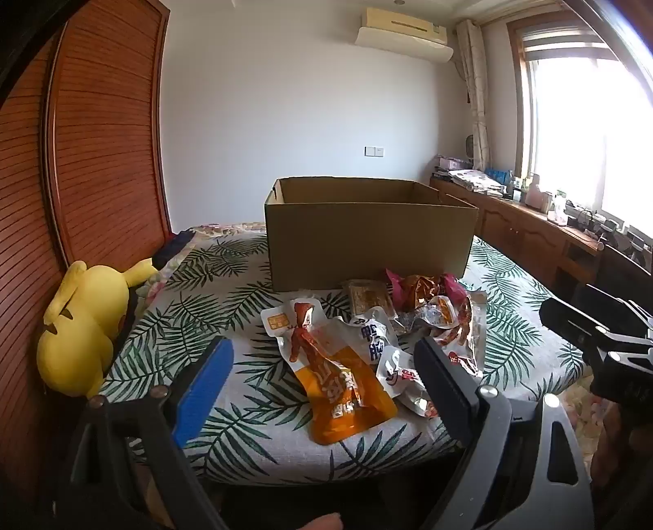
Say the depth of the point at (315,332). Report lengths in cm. around 25 cm
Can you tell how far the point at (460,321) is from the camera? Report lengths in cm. around 26 cm
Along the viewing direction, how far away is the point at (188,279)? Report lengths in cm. around 36 cm
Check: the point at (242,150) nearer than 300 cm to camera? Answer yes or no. yes
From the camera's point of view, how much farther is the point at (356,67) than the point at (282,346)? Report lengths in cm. around 136 cm
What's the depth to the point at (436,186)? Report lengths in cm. around 205 cm
